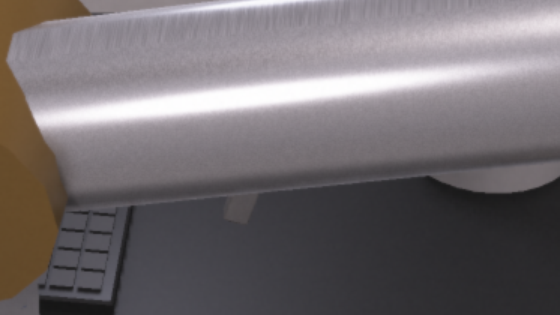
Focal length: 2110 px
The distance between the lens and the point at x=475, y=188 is 1.5m.
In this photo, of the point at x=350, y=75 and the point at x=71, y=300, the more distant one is the point at x=71, y=300.
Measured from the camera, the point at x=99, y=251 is 1.4m away.
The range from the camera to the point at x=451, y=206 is 1.5m.
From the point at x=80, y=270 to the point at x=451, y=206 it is 0.3m.
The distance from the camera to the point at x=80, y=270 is 1.4m.
